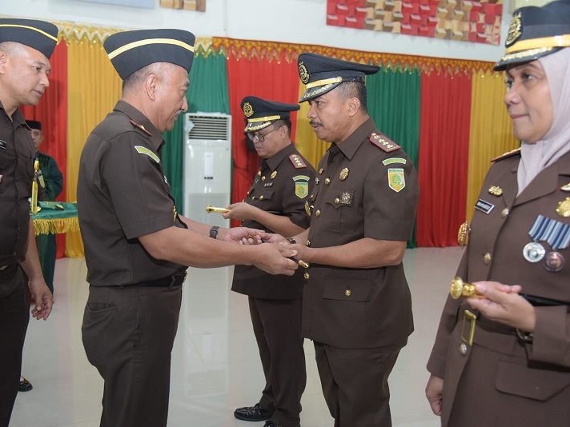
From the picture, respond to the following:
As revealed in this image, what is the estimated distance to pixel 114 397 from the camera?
1.63m

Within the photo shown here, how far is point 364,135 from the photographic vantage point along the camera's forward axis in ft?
6.50

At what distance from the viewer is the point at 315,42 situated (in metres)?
7.45

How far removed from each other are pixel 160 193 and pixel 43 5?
5.87 meters

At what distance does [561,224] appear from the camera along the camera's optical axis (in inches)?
43.3

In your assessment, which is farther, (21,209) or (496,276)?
(21,209)

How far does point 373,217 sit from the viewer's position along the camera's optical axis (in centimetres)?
181

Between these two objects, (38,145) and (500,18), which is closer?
(38,145)

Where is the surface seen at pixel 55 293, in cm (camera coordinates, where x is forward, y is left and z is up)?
(488, 220, -77)

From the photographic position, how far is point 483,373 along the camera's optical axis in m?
1.23

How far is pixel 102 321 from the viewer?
1.61m

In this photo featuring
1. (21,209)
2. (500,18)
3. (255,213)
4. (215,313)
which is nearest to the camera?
(21,209)

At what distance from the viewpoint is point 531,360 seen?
1146 mm

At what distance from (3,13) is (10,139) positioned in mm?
5121

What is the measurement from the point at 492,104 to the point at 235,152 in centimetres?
444

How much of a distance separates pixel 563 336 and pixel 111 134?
4.30 ft

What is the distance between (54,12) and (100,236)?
577cm

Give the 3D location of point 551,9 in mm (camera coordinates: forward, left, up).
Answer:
(1138, -586, 450)

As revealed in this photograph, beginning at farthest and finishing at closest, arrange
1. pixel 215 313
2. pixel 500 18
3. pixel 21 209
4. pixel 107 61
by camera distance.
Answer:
pixel 500 18, pixel 107 61, pixel 215 313, pixel 21 209

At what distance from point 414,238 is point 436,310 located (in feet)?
11.8

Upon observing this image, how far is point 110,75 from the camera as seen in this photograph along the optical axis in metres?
6.65

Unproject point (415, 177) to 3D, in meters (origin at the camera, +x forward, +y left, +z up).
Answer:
(1.90, -0.48, 0.13)

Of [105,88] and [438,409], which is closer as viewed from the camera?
[438,409]
